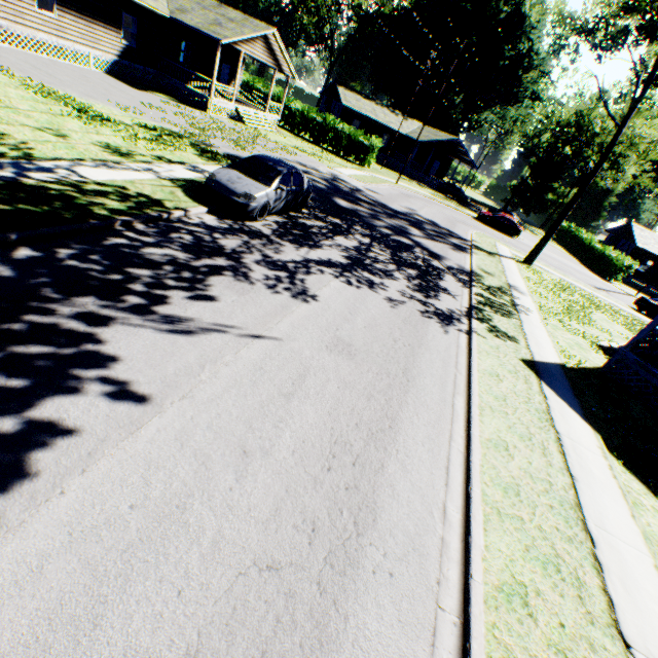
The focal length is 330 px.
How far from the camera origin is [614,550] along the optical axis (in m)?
5.30

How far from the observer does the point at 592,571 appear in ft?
15.8

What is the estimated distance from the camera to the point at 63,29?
1853 cm

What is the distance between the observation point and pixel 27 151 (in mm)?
8711

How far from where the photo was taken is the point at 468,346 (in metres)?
9.56

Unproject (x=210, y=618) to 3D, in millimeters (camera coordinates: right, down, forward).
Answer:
(-1063, 2591, 2945)

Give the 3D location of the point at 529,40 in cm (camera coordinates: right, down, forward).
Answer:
(3309, -4747, 5416)

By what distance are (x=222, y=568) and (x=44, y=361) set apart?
3.42 m

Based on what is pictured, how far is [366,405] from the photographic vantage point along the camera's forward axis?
5.93m

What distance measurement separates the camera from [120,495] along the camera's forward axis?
3.42m

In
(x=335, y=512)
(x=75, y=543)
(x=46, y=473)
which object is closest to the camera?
(x=75, y=543)

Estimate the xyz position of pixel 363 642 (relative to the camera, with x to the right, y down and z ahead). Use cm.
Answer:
(34, 308, 323)

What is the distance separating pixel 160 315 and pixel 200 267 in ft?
6.72

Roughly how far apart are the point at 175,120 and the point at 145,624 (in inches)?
875

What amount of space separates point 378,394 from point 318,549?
3061mm

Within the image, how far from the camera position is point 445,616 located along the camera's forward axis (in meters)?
3.70

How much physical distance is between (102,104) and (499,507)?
21.3 metres

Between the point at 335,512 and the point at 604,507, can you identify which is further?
the point at 604,507

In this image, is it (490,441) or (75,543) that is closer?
(75,543)

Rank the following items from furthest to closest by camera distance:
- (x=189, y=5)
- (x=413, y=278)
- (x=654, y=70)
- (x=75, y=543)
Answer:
(x=189, y=5), (x=654, y=70), (x=413, y=278), (x=75, y=543)

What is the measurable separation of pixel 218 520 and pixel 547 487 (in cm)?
564

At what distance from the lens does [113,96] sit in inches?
687

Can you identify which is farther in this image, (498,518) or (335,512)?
(498,518)
